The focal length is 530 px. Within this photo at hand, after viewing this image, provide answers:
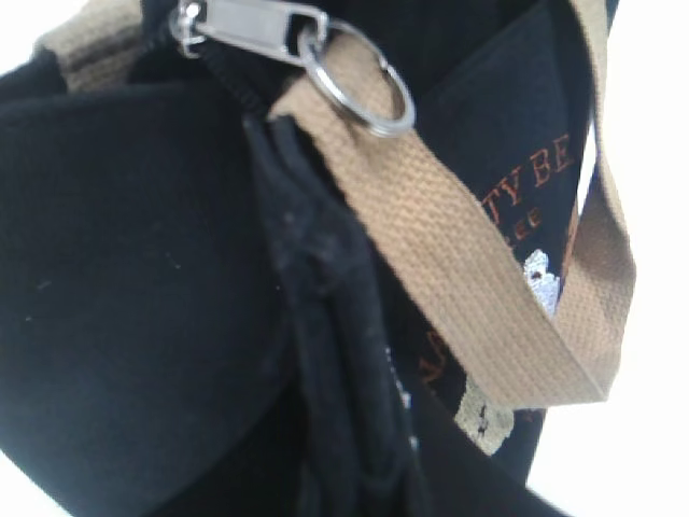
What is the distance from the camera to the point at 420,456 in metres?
0.075

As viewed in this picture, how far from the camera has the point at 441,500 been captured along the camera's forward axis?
2.53 inches

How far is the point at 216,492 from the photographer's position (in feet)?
0.215

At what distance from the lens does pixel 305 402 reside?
0.294 feet

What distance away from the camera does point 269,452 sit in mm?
76

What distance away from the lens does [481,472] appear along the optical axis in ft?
0.235

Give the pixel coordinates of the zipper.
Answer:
(253,26)

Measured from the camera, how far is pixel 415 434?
0.081 metres

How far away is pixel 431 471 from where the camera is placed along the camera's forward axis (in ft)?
0.234
